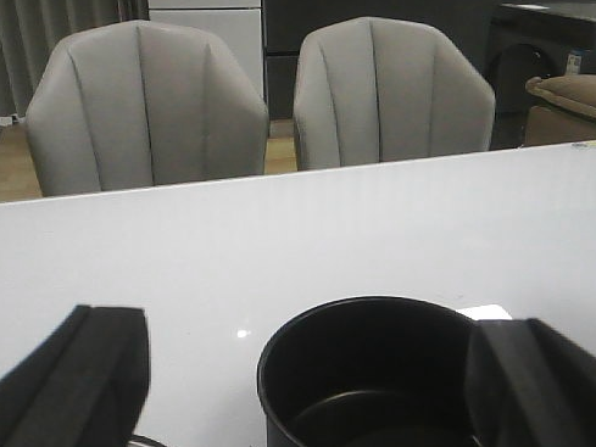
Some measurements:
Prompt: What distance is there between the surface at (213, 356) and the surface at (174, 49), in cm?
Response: about 93 cm

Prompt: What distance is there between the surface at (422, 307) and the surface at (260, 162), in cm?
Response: about 90 cm

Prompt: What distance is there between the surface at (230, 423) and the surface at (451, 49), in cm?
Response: about 116 cm

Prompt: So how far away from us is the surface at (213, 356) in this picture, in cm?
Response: about 53 cm

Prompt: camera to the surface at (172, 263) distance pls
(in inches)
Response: about 27 in

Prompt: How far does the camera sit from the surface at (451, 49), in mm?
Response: about 1385 mm

